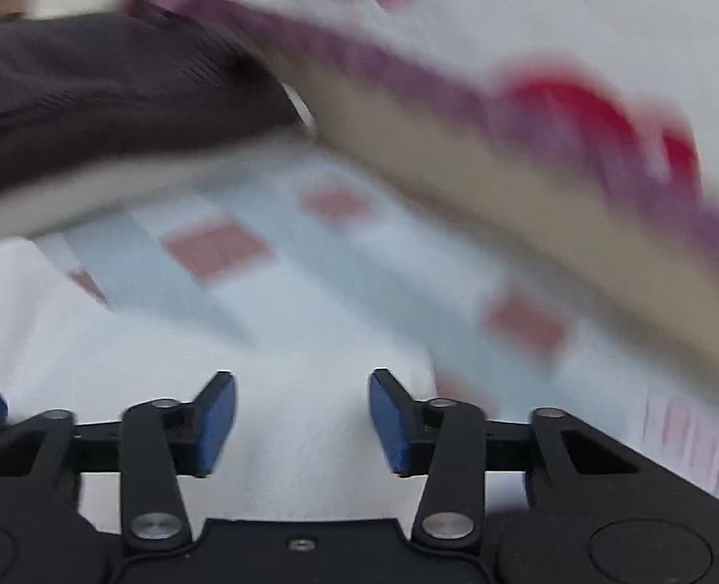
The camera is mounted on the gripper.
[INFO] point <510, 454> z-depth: 8.9 centimeters
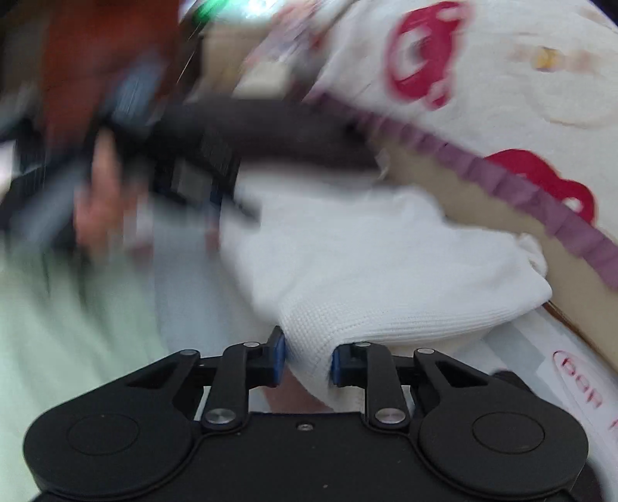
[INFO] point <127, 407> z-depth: 5.2 centimeters
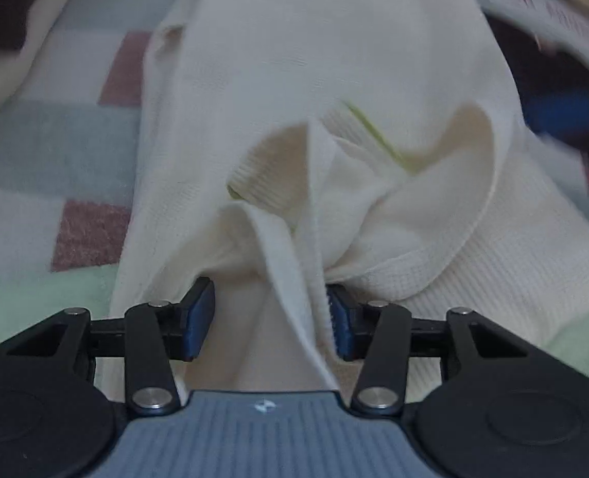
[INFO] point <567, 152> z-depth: 29.0 centimeters
